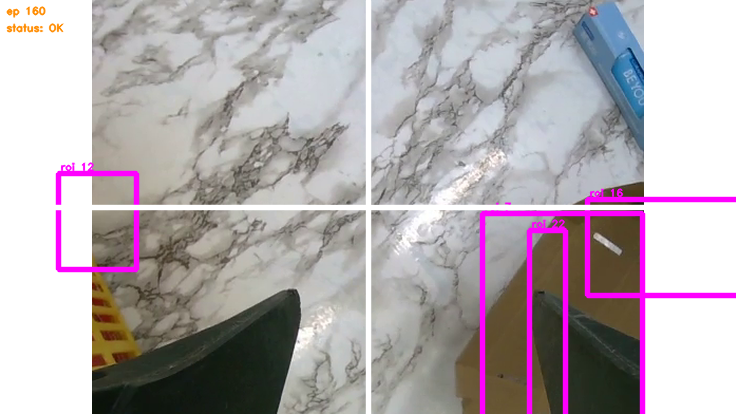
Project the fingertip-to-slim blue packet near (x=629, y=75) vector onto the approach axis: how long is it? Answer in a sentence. The remaining forward travel before the fingers are even with the slim blue packet near (x=629, y=75) is 33.9 cm.
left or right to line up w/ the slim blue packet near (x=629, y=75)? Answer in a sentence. To bring the tool in line with the slim blue packet near (x=629, y=75), nudge it right.
